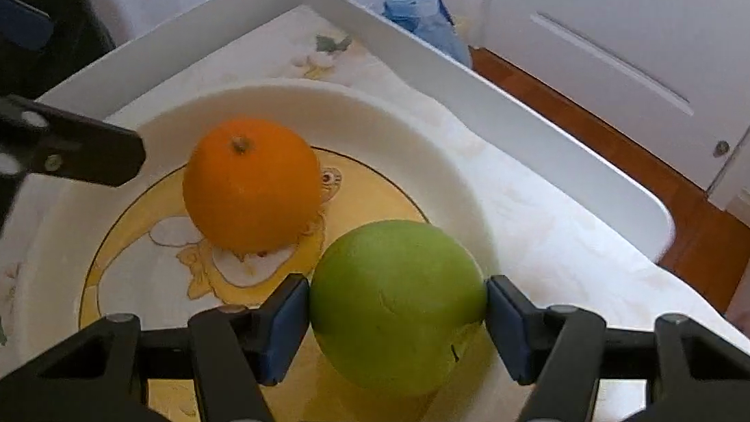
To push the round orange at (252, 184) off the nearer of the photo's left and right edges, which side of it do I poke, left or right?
right
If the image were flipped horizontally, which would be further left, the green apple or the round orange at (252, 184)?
the green apple
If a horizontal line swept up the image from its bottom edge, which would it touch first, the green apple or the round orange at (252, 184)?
the green apple
